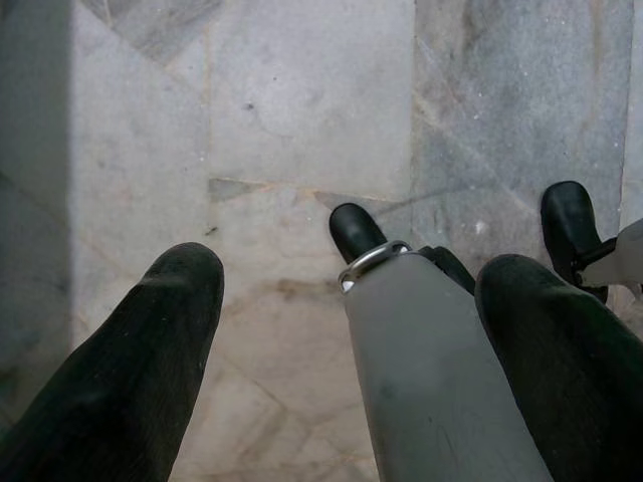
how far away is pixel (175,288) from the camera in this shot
Pixel (175,288) sits about 7.6 cm away.
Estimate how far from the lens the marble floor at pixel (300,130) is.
About 61.3 cm from the camera.
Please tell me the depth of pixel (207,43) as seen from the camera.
Close to 60.7 cm.
